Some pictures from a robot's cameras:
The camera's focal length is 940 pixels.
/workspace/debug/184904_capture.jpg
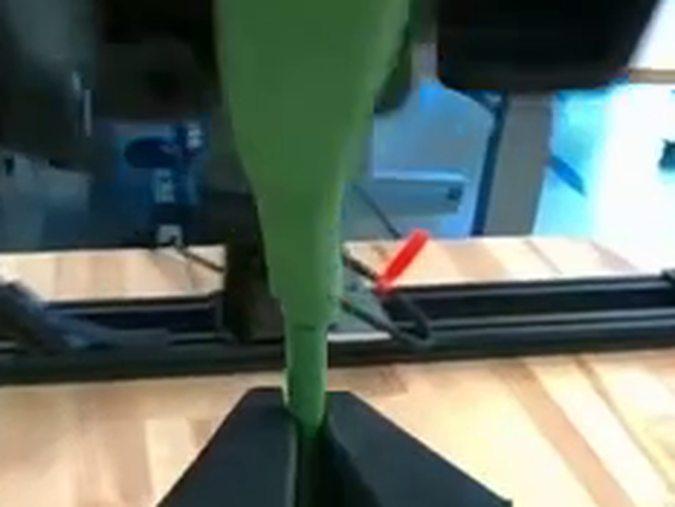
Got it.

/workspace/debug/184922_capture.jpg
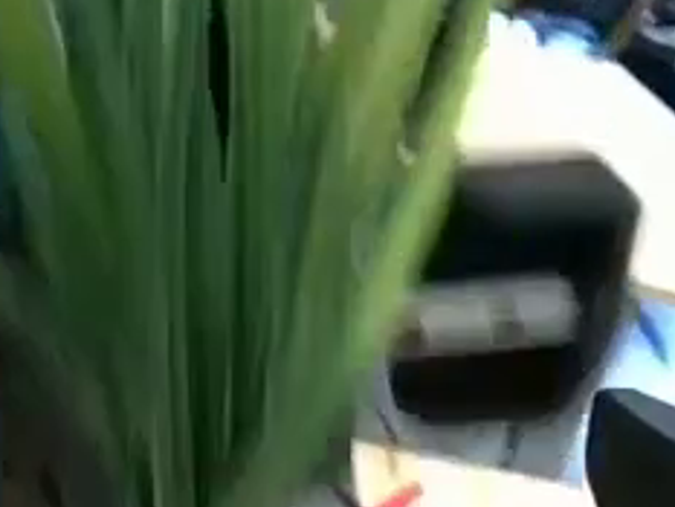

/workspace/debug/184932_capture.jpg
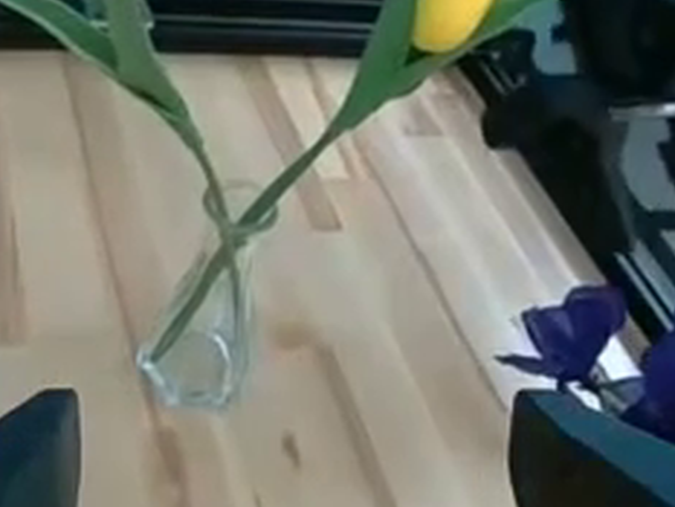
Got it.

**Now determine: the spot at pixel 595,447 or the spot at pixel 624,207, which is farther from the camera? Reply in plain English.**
The spot at pixel 624,207 is deeper.

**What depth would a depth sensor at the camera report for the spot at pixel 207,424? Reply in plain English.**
506 millimeters.

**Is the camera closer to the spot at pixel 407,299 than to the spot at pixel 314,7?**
yes

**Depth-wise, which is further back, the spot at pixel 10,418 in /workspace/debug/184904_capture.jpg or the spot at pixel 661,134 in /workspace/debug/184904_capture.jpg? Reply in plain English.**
The spot at pixel 661,134 in /workspace/debug/184904_capture.jpg is farther.

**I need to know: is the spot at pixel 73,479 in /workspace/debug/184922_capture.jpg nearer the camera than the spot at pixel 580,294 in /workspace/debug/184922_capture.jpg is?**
yes

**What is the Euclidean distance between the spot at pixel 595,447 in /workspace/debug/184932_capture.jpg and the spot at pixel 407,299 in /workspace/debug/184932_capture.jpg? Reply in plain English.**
Just about 528 millimeters.

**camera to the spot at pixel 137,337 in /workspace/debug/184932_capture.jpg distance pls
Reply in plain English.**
The camera is 533 millimeters from the spot at pixel 137,337 in /workspace/debug/184932_capture.jpg.

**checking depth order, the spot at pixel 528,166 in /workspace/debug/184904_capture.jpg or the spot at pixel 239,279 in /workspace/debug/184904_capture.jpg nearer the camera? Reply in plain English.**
That would be the spot at pixel 239,279 in /workspace/debug/184904_capture.jpg.

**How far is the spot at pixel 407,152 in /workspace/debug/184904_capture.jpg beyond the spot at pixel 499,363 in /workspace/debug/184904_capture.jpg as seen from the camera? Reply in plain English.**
by 2332 millimeters

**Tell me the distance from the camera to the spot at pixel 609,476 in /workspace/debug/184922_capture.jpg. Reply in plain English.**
It's 108 millimeters away.

